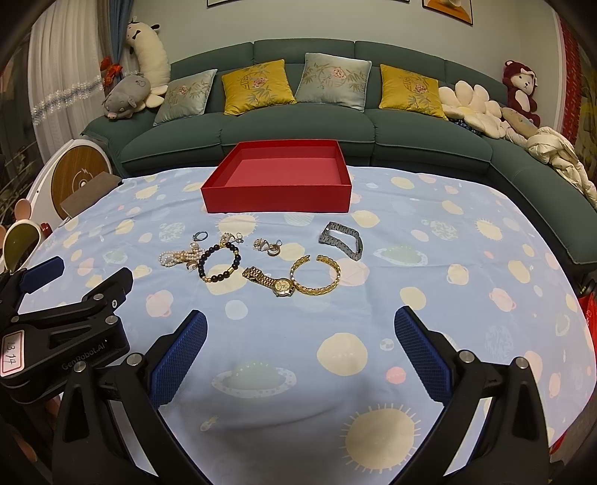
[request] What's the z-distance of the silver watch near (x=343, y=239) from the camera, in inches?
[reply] Approximately 12.2 in
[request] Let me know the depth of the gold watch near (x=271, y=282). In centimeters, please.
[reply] Approximately 26.1 cm
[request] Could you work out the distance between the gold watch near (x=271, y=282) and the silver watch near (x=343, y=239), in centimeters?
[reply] Approximately 11.7 cm
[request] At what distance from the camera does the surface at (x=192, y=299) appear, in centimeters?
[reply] Approximately 24.4 cm
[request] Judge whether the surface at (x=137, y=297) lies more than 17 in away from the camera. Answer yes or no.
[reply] No
